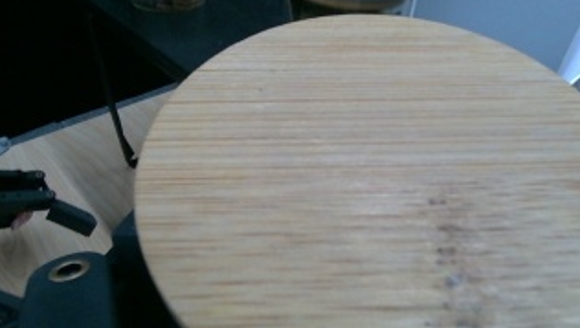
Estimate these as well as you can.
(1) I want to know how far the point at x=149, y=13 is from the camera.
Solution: 33.8 cm
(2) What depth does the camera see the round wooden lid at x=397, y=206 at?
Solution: 6.5 cm
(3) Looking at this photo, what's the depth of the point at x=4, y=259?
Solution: 41.2 cm
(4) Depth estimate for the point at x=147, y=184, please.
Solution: 7.0 cm
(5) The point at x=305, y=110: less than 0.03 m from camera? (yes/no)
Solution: no
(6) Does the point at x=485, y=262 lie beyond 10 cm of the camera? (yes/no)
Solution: no
